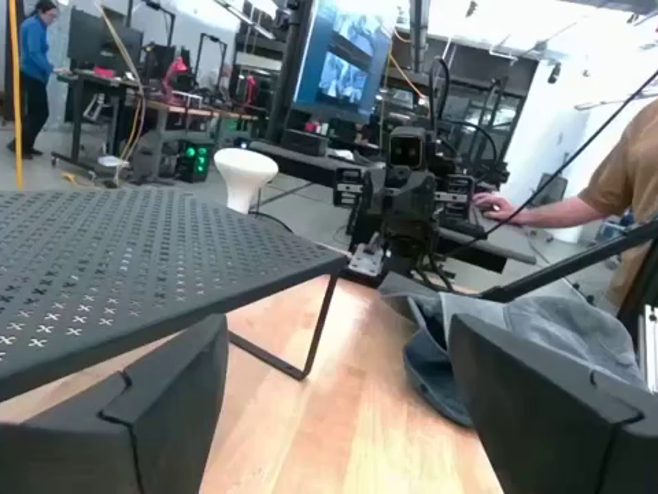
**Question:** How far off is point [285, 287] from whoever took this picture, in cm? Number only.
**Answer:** 32

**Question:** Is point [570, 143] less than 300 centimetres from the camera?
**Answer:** No

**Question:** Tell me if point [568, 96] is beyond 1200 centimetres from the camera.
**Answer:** No

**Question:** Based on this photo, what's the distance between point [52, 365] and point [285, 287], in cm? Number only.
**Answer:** 18

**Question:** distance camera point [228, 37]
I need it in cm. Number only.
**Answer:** 495

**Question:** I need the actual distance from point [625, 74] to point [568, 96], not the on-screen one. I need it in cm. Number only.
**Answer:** 57

